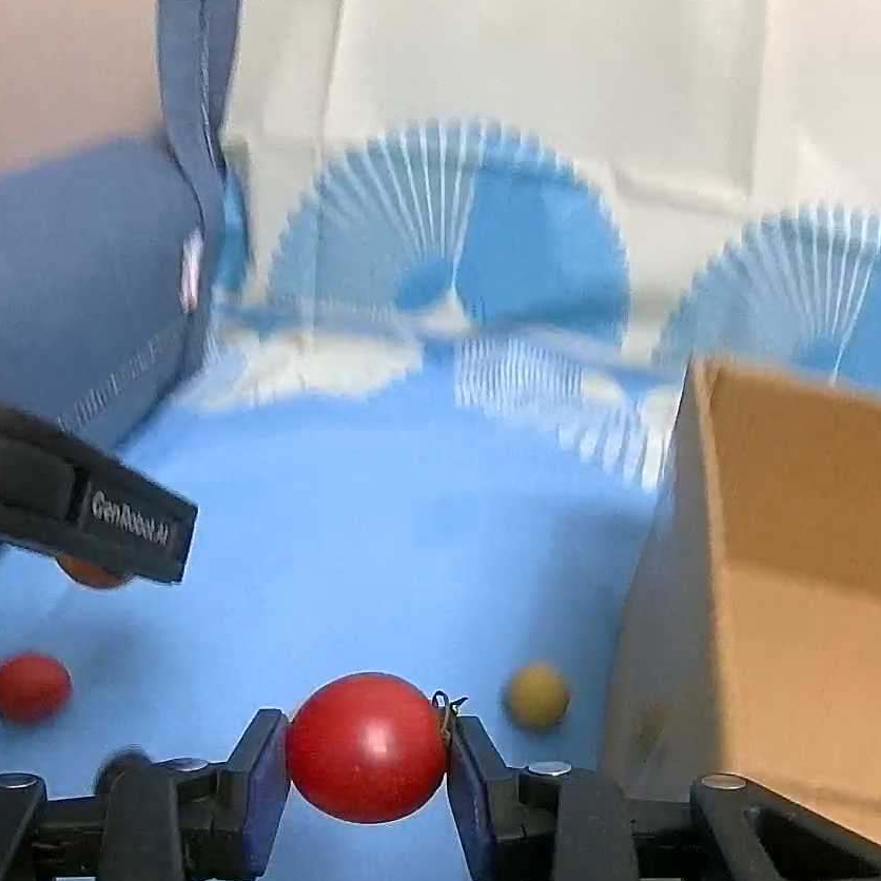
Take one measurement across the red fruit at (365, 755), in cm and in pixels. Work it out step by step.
Real size: about 2.6 cm
Edges: (365, 673), (365, 822)
Size in the image = 822 - 673 = 149 px
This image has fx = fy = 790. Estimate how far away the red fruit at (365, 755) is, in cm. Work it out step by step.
Distance = focal length * real size / size in the image = 790 * 2.6 / 149 = 13.8 cm
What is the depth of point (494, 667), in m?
0.351
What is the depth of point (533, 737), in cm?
32.1
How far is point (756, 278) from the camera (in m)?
0.496
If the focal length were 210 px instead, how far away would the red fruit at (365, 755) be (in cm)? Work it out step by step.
Distance = focal length * real size / size in the image = 210 * 2.6 / 149 = 3.7 cm
